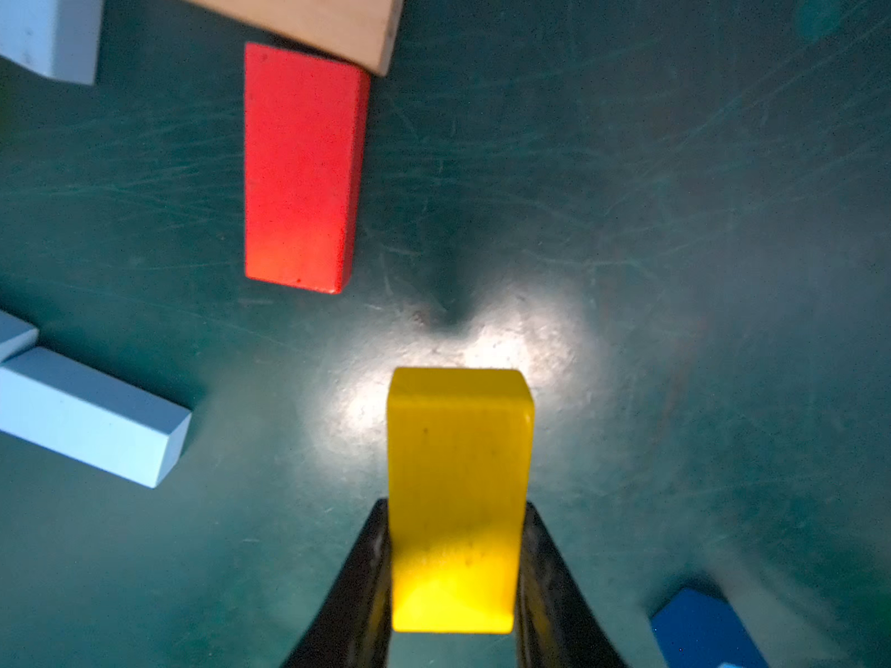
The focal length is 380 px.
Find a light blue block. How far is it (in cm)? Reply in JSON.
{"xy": [65, 407], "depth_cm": 13.5}
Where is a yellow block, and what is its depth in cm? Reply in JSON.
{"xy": [459, 413], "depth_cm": 7.2}
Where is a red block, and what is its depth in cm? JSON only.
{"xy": [307, 93], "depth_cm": 10.1}
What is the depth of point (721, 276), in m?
0.130
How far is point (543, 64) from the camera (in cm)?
11.0
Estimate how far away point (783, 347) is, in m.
0.139
